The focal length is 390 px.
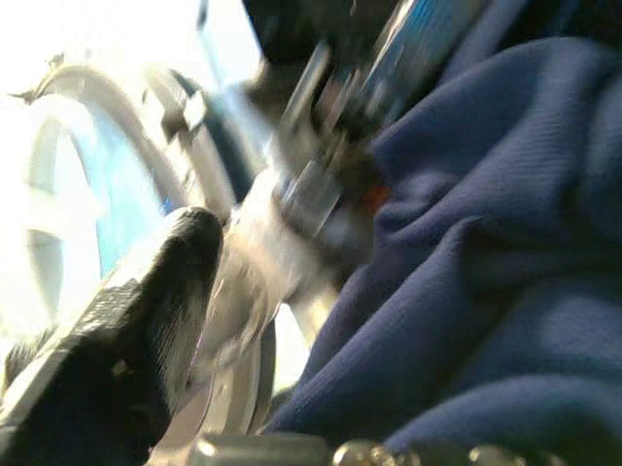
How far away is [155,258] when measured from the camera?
0.071 meters

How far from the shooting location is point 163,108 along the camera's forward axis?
0.944 ft

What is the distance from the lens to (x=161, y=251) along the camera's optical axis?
0.073 metres

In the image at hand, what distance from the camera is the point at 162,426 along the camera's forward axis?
0.067 meters

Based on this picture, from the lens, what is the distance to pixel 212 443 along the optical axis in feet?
0.174

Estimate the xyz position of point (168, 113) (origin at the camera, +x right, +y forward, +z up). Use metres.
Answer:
(-0.104, 0.287, 0.083)

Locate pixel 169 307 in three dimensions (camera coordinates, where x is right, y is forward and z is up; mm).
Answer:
(-24, 67, -14)

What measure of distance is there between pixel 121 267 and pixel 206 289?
22 millimetres

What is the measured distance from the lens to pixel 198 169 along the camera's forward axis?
25.5 centimetres

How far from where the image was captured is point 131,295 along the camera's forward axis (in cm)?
6.2

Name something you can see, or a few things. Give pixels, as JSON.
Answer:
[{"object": "cloth", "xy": [486, 292]}]

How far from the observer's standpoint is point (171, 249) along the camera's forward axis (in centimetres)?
7.5
